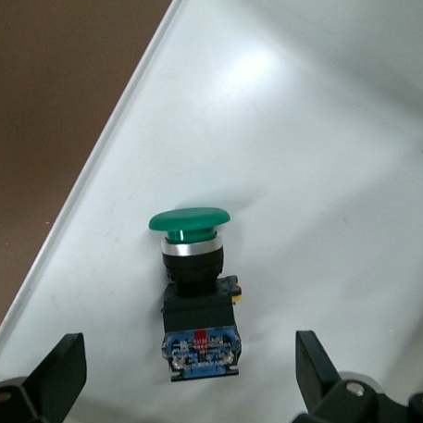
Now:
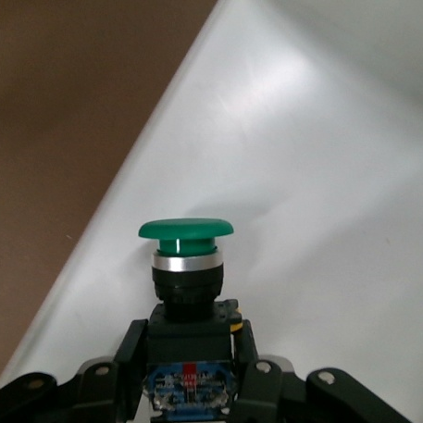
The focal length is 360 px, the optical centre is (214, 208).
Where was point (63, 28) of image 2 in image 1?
[34, 17]
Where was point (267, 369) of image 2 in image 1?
on the gripper
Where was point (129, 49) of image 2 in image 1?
[100, 38]
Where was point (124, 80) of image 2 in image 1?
[97, 69]
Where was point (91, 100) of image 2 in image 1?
[65, 89]
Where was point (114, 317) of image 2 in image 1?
[90, 298]
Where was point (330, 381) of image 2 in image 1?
on the gripper
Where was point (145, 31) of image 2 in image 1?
[116, 19]
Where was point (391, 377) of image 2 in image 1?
[349, 346]
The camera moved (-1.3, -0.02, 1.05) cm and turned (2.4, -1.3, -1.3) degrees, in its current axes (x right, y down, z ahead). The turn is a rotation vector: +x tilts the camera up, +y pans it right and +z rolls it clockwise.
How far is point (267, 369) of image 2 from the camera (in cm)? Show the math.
In image 1: it moves with the camera, so can't triangulate
Estimated depth ≈ 11.5 cm
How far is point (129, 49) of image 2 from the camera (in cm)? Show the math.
In image 1: (100, 38)
Lens distortion: small
With the camera's turn undone = (100, 38) rotated by (-2.4, 1.3, 1.3) degrees = (115, 55)
Disparity in x = 115 - 129 = -14 px
Pixels from centre = 115 - 214 = -99 px
Depth = (focal length × move right - pixels from centre × move ahead) / disparity = (360 × (-1.3) - (-99) × 1.05) / (-14) = (-468 - (-103.95)) / (-14) = -364.05 / (-14) = 26.0 cm
